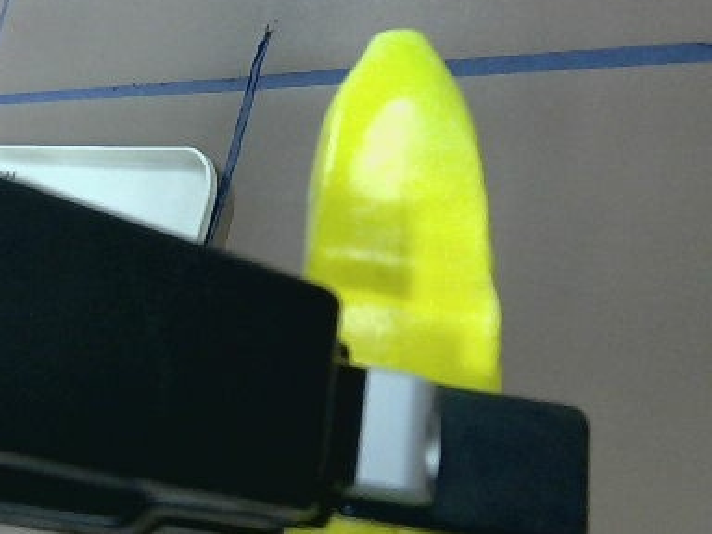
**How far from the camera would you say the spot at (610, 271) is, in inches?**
15.2in

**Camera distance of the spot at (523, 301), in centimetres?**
40.9cm

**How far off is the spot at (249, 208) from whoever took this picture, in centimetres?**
54.4cm

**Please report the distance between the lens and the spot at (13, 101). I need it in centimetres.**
78.1cm

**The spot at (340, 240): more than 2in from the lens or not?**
yes

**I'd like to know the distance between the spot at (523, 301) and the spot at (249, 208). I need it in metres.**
0.206m

